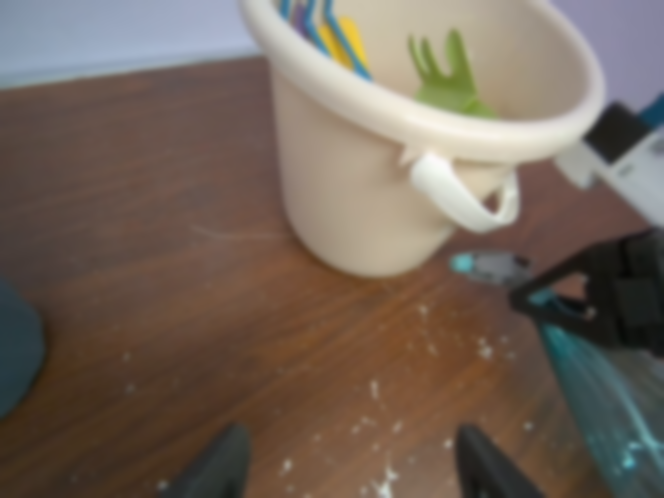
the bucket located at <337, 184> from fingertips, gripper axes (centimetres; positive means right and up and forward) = (-0.7, +4.6, +11.6)
